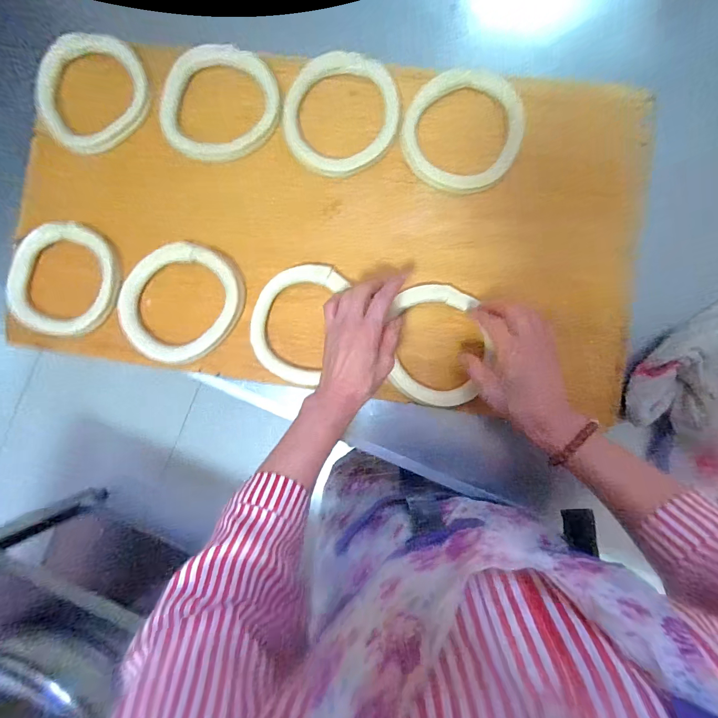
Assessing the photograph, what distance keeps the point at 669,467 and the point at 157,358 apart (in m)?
0.634

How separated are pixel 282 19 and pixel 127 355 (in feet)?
2.884

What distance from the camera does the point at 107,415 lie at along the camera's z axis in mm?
1393

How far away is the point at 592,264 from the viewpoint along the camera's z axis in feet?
1.449

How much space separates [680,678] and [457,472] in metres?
0.296

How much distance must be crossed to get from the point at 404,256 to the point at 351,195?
10.4 centimetres

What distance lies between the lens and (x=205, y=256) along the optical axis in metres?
0.469

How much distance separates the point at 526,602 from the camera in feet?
0.626

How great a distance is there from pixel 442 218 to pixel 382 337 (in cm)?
18.9

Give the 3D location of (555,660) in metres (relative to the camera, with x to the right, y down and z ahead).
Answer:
(0.090, 0.138, 0.168)

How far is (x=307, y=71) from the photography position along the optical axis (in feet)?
1.492

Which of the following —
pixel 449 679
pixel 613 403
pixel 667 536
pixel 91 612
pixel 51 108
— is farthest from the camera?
pixel 91 612

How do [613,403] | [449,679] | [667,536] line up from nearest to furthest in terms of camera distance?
[449,679], [667,536], [613,403]

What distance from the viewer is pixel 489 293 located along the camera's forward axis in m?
0.463

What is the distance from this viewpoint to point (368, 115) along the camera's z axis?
0.465 meters

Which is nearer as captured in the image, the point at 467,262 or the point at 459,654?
the point at 459,654

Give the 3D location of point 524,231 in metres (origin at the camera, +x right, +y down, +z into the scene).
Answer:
(0.205, -0.158, 0.455)

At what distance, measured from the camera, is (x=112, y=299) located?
48.6cm

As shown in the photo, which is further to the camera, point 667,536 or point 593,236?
point 593,236

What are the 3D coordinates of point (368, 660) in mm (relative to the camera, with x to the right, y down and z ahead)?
(5, 158, 192)

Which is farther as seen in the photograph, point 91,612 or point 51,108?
point 91,612

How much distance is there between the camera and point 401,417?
45.8 centimetres

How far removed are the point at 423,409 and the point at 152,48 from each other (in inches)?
23.32
